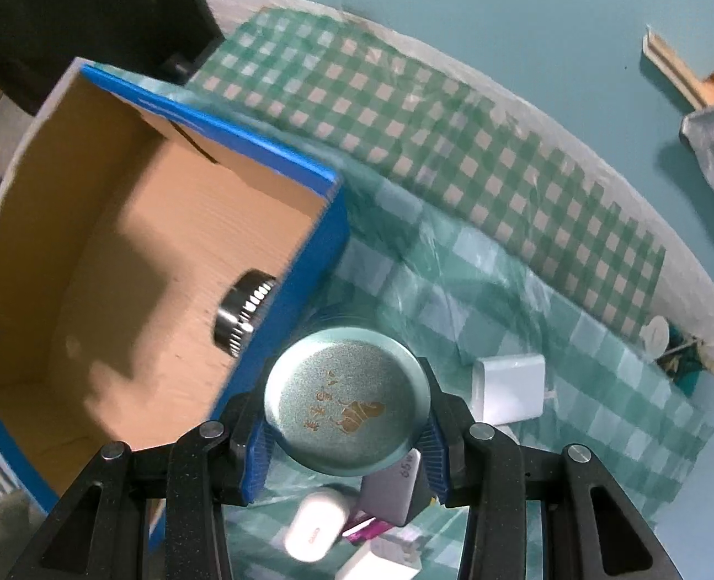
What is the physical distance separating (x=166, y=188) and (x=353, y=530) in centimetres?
32.5

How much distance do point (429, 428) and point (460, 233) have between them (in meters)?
0.186

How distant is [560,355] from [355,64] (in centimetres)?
65.7

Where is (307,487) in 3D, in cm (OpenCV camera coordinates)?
(-3.9, 15.8, 23.7)

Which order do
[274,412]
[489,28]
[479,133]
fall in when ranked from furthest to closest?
[479,133]
[489,28]
[274,412]

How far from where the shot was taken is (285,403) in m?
0.085

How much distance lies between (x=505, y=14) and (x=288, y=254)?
0.519 m

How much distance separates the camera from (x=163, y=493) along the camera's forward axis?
61mm

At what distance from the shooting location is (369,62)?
1.948 feet

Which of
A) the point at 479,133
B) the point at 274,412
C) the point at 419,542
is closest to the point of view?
the point at 274,412

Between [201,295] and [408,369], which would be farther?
[201,295]

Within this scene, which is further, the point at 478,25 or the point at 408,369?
the point at 478,25

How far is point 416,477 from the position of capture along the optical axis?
0.187 meters

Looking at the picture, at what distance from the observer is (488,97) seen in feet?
1.856

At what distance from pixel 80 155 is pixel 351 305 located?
0.257 meters

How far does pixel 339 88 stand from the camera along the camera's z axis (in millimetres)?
608

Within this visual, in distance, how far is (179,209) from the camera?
9.77 inches

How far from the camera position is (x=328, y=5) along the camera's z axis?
1.816 feet

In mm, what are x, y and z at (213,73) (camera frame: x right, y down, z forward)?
(-319, -484, 599)

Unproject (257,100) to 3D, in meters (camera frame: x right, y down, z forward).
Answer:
(-0.205, -0.395, 0.610)

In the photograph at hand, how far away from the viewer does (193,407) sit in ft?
0.789

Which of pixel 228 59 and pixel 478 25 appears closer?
pixel 478 25

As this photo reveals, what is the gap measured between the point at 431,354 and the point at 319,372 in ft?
0.562
